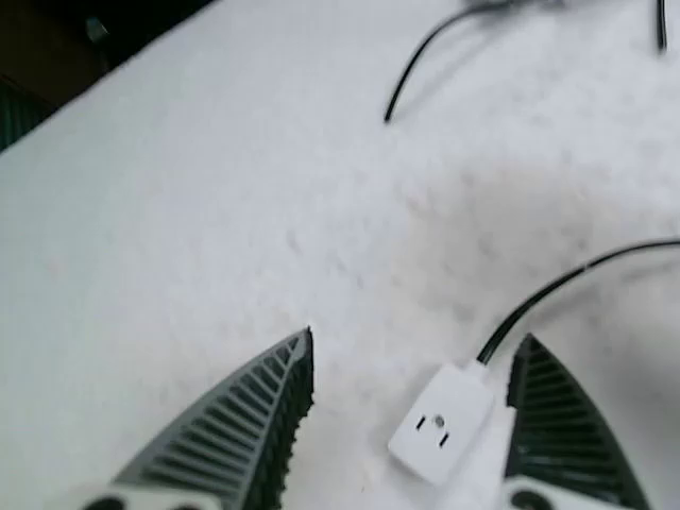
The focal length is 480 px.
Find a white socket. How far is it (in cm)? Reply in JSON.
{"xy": [445, 422], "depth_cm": 20.4}
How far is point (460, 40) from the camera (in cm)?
26.4
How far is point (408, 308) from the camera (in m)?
0.23
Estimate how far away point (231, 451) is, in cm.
8.9
